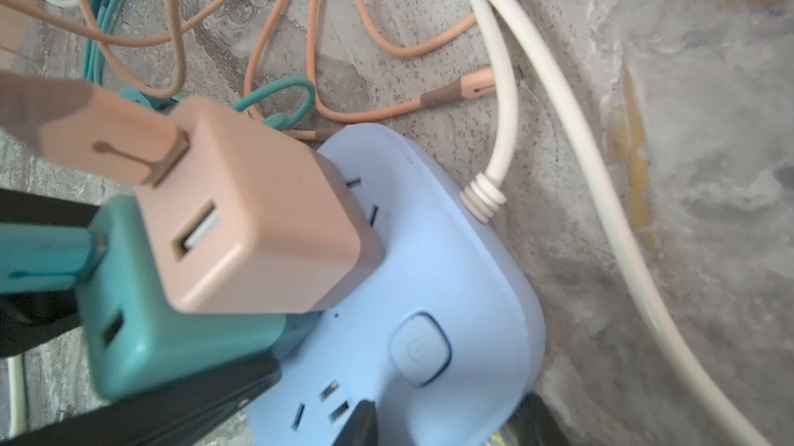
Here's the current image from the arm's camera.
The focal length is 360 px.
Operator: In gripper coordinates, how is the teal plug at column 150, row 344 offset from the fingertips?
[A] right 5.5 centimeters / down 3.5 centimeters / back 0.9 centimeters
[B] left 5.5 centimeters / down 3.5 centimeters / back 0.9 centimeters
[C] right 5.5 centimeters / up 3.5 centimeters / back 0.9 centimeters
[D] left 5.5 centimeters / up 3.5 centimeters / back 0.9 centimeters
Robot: D
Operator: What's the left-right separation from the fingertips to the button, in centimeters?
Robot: Left 0.4 centimeters
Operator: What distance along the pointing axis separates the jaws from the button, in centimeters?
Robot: 0.9 centimeters
